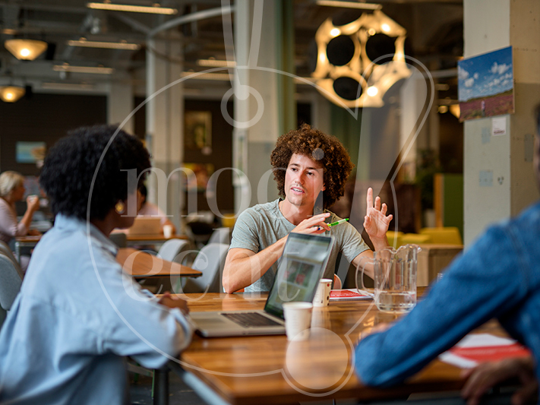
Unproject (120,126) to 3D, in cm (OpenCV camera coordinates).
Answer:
(-41, -21, 148)

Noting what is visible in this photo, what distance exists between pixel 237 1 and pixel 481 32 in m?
4.04

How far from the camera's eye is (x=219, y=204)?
17.2 metres

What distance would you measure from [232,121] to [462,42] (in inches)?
304

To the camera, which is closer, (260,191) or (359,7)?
(260,191)

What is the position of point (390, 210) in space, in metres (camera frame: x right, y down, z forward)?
(2.50, 0.16, 11.37)

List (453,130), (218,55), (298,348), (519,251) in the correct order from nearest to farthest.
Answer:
(519,251) → (298,348) → (218,55) → (453,130)

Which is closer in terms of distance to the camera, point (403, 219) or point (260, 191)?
point (260, 191)

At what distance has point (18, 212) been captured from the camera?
47.1 ft

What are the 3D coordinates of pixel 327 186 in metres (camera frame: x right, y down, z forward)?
(0.29, -0.08, 2.72)

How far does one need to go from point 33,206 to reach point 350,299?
198 inches

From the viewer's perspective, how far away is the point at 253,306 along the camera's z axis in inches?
79.6

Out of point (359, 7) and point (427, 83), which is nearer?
point (359, 7)

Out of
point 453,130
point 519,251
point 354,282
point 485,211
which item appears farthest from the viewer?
point 453,130

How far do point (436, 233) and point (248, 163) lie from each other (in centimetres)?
306

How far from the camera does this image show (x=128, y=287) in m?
1.38

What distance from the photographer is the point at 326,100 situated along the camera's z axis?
16971 mm

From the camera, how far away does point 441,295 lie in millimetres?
1039

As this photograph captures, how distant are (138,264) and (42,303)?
2.83 m

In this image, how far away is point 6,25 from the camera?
10.1 metres

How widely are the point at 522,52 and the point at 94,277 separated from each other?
3.91 metres

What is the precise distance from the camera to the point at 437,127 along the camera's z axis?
1493 cm

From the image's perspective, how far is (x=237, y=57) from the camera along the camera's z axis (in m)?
7.51
